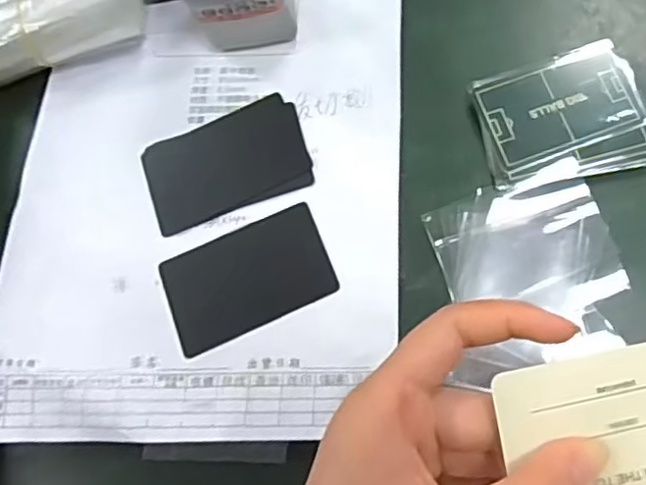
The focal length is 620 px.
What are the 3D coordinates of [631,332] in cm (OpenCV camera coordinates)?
(15.6, 4.6, 30.1)

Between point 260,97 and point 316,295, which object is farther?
point 260,97

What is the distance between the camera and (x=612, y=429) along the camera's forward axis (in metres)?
0.20

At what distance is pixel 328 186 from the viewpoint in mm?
351

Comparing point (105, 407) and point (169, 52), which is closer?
point (105, 407)

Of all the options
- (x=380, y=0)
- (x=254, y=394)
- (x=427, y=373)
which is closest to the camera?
(x=427, y=373)

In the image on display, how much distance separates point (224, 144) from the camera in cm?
37.2

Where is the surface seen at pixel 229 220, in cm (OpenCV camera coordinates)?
(-4.9, -1.3, 35.9)

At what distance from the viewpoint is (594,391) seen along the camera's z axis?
0.673 feet

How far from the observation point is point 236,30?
36.0 centimetres

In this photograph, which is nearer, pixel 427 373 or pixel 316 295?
pixel 427 373

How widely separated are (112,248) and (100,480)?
0.374 feet

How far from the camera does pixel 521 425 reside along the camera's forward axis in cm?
20.7

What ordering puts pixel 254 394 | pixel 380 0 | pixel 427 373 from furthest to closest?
1. pixel 380 0
2. pixel 254 394
3. pixel 427 373

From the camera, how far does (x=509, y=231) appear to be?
0.32 metres

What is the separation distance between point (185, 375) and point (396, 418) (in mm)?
163

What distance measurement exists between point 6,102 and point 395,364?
0.31 meters

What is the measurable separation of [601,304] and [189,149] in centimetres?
24.3

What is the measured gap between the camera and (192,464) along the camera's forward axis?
33.4cm

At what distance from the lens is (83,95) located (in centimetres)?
39.5

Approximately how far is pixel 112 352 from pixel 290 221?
0.11 meters

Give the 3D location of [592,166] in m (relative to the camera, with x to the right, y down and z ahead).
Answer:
(0.145, -0.040, 0.316)

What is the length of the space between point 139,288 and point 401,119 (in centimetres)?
16.6
